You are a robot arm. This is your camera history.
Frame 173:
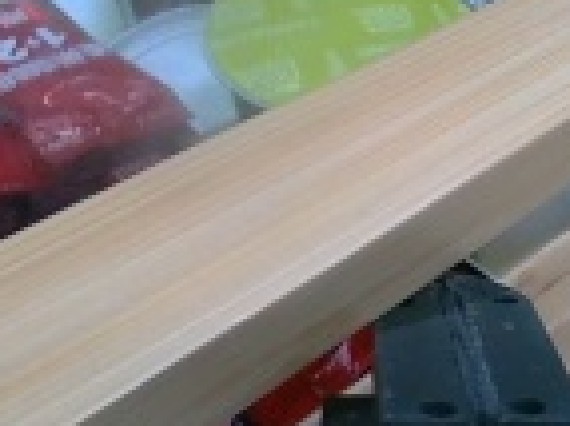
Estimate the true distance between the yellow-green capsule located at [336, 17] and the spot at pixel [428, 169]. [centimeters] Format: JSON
{"value_cm": 8.1}
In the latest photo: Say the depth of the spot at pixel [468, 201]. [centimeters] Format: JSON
{"value_cm": 9.5}
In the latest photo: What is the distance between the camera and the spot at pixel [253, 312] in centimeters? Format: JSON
{"value_cm": 8.0}
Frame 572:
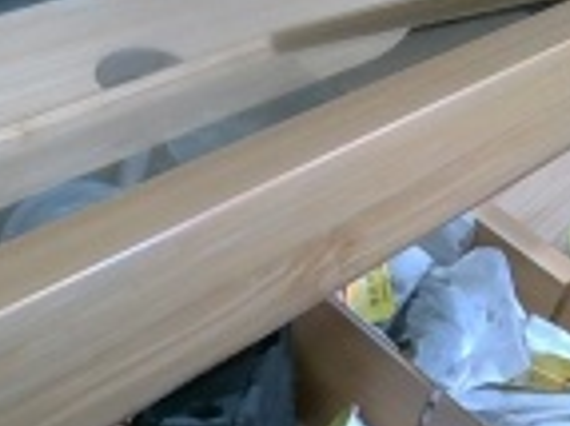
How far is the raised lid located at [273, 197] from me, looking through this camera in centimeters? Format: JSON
{"value_cm": 8.6}
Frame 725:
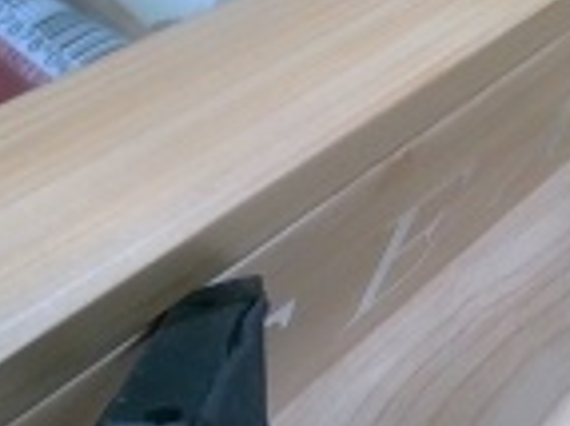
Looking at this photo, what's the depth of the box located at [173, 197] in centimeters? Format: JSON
{"value_cm": 9.0}
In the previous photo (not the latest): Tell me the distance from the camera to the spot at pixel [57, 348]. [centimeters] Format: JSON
{"value_cm": 7.6}
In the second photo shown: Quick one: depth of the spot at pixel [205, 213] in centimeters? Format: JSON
{"value_cm": 8.2}
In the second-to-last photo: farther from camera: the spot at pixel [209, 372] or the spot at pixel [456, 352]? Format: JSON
{"value": "spot at pixel [456, 352]"}
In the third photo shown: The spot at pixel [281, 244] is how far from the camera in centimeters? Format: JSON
{"value_cm": 10.6}
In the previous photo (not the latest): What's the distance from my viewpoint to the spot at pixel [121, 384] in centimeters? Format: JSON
{"value_cm": 7.9}
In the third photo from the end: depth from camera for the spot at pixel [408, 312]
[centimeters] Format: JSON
{"value_cm": 9.8}
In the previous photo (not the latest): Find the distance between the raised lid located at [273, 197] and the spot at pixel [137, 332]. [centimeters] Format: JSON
{"value_cm": 1.9}
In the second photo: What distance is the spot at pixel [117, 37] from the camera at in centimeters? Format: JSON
{"value_cm": 49.0}
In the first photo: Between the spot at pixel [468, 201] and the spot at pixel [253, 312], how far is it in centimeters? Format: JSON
{"value_cm": 2.9}
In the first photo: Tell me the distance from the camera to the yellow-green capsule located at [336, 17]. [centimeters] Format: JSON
{"value_cm": 16.8}
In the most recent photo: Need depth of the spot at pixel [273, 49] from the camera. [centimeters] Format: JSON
{"value_cm": 10.6}
